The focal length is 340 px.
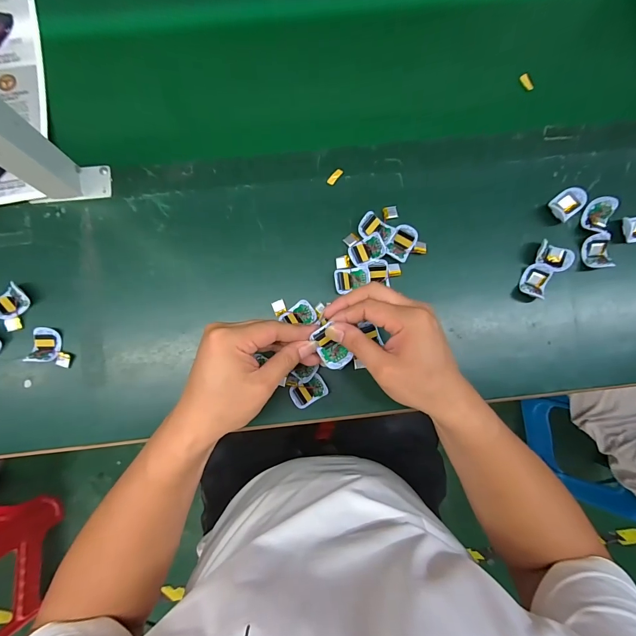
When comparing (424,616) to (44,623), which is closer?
(424,616)

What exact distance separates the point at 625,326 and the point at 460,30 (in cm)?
50.0

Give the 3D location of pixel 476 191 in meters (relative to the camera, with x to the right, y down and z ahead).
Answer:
(0.200, -0.158, 0.449)

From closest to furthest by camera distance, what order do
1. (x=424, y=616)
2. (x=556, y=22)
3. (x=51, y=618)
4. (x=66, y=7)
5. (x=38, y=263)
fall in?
(x=424, y=616), (x=51, y=618), (x=38, y=263), (x=66, y=7), (x=556, y=22)

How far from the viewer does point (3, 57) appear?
17.83 inches

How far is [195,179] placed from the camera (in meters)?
0.430

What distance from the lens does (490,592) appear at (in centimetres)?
23.4

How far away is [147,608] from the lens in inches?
11.92

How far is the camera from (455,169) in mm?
453

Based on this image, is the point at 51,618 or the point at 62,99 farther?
the point at 62,99

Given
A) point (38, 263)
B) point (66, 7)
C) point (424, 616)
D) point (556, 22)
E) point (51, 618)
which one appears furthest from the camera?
point (556, 22)

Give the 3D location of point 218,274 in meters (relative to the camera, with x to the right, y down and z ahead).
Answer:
(-0.123, -0.052, 0.426)

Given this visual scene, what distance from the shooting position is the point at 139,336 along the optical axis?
1.345 ft

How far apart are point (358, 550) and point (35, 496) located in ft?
4.489

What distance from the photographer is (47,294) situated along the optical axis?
41.6cm

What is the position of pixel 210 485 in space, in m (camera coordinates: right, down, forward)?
(-0.174, 0.272, 0.533)

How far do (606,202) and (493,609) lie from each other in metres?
0.464

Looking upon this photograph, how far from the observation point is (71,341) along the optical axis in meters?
0.409

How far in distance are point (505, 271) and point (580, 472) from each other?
33.68 inches

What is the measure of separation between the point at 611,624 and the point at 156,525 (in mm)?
359

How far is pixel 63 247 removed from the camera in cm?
41.8

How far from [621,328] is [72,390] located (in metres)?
0.687

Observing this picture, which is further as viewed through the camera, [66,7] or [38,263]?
[66,7]
